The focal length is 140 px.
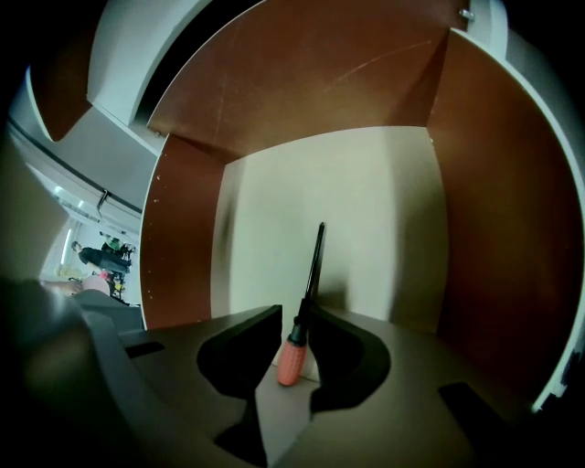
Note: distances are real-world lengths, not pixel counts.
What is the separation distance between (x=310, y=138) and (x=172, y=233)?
207mm

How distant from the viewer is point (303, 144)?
143 millimetres

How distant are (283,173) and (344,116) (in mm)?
88

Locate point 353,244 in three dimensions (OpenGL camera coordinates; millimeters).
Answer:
(49, -5, -112)

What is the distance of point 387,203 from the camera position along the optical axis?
0.100 m

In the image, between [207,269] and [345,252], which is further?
[207,269]

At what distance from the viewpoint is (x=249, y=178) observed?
6.96 inches

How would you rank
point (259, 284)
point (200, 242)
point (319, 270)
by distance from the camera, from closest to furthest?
1. point (319, 270)
2. point (259, 284)
3. point (200, 242)

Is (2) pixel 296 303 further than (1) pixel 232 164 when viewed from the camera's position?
No

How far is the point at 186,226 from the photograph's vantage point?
159 mm

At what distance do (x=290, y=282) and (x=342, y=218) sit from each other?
0.079 m

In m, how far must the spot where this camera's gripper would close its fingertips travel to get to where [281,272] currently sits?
0.038

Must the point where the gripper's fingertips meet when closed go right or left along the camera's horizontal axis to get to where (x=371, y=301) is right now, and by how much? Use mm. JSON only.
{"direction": "right", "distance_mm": 69}

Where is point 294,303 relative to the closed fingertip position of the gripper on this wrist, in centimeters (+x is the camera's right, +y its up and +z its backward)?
(0.6, -1.1, -2.3)

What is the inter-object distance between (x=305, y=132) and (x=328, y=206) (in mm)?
92

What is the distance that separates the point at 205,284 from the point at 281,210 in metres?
0.167

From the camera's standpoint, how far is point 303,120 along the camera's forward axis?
0.115 meters

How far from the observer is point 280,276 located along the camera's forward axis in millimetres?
141

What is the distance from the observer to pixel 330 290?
11.5cm

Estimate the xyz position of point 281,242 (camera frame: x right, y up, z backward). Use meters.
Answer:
(-0.014, -0.005, -0.144)

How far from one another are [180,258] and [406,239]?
251 millimetres

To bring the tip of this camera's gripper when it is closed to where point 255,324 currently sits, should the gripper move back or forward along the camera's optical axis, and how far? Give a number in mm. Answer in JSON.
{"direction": "back", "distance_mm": 39}

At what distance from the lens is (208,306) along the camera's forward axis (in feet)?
0.622

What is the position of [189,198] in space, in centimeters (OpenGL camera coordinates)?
(-14.6, 5.5, -16.0)

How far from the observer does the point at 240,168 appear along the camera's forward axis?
18.8 centimetres

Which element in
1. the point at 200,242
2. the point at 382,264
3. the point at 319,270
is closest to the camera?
the point at 382,264
